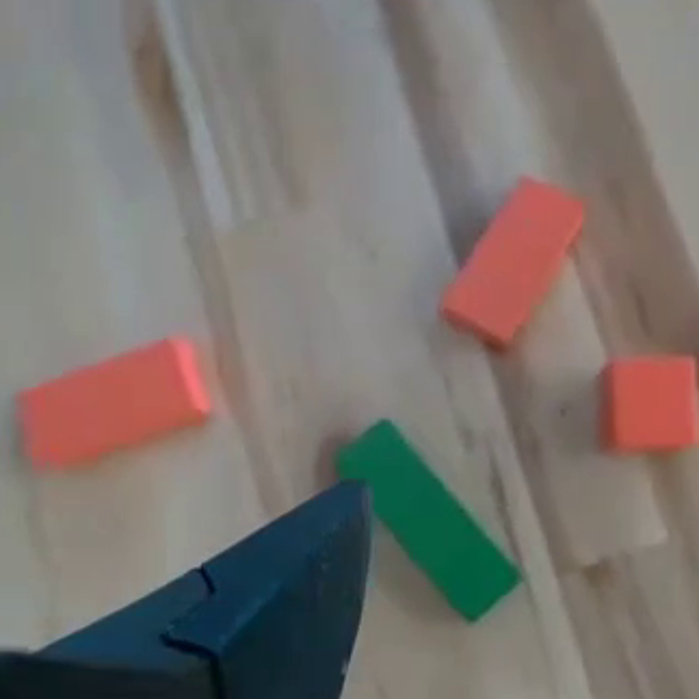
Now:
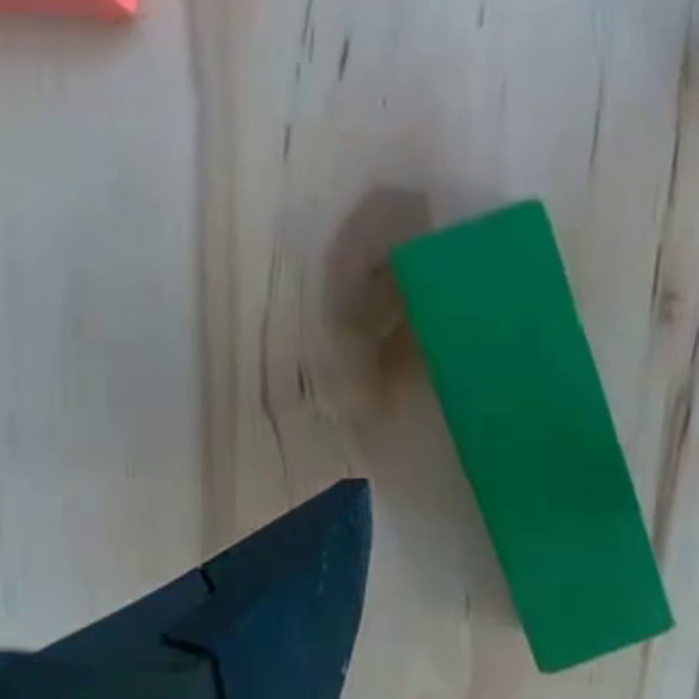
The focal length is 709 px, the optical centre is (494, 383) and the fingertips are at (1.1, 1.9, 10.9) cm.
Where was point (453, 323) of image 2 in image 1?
[369, 479]
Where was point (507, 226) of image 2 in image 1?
[375, 433]
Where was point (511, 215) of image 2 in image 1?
[376, 428]
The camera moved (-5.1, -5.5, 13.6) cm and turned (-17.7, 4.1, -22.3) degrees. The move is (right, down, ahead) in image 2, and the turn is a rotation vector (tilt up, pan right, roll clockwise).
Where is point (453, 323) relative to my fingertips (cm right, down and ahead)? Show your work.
In image 1: (369, 479)
Lens distortion: small
Corrected for the turn = (369, 479) rotated by (17.7, -4.1, 22.3) degrees = (329, 196)
Shift in y = 196 - 323 = -127 px
Pixels from centre = 196 - 383 = -187 px
Depth = (focal length * move down - pixels from centre * move ahead) / shift = (709 * (-5.5) - (-187) * 13.6) / (-127) = (-3899.5 - (-2543.2)) / (-127) = -1356.3 / (-127) = 10.7 cm
Right of the camera = (x - centre x) * depth / focal length = (453 - 494) * 10.7 / 709 = -0.6 cm
Down from the camera = (y - centre y) * depth / focal length = (323 - 383) * 10.7 / 709 = -0.9 cm
From the fingertips = (right, down, depth) - fingertips = (-0.6, -0.9, 10.7) - (1.1, 1.9, 10.9) = (-1.7, -2.8, -0.2) cm
Between the fingers? no
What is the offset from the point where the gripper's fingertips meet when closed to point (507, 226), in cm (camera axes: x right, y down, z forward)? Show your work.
In image 1: (375, 433)
Lens distortion: small
Corrected for the turn = (375, 433) rotated by (17.7, -4.1, 22.3) degrees = (351, 153)
Shift in x = 351 - 507 = -156 px
Pixels from centre = 351 - 494 = -143 px
Depth = (focal length * move right - pixels from centre * move ahead) / shift = (709 * (-5.1) - (-143) * 13.6) / (-156) = (-3615.9 - (-1944.8)) / (-156) = -1671.1 / (-156) = 10.7 cm
Right of the camera = (x - centre x) * depth / focal length = (507 - 494) * 10.7 / 709 = 0.2 cm
Down from the camera = (y - centre y) * depth / focal length = (226 - 383) * 10.7 / 709 = -2.4 cm
From the fingertips = (right, down, depth) - fingertips = (0.2, -2.4, 10.7) - (1.1, 1.9, 10.9) = (-0.9, -4.3, -0.2) cm
Between the fingers? no
